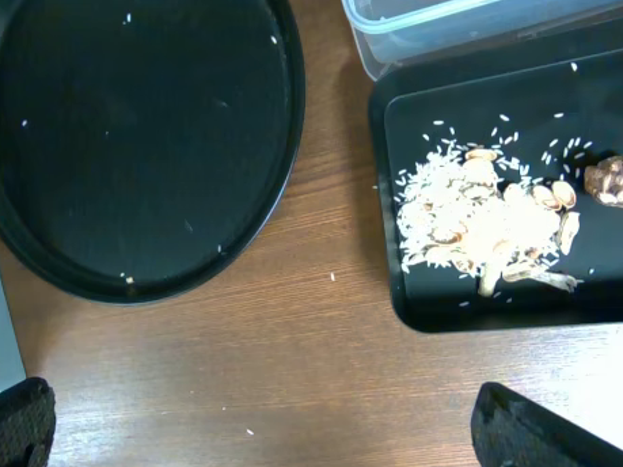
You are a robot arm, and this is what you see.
Operator: Which gripper-frame move puts the fingers right at the black tray at <516, 80>?
Robot: right 183 mm; up 46 mm; forward 266 mm
